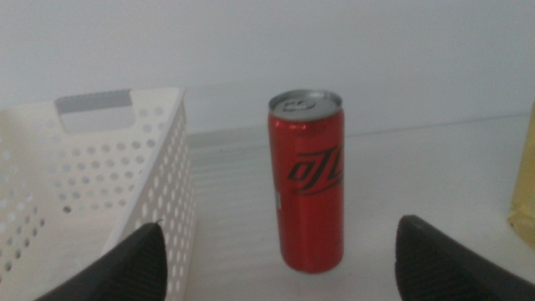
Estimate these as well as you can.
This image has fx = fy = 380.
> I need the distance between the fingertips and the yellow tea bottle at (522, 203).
The yellow tea bottle at (522, 203) is 29.3 cm away.
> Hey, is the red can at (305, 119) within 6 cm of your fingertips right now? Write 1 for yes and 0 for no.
0
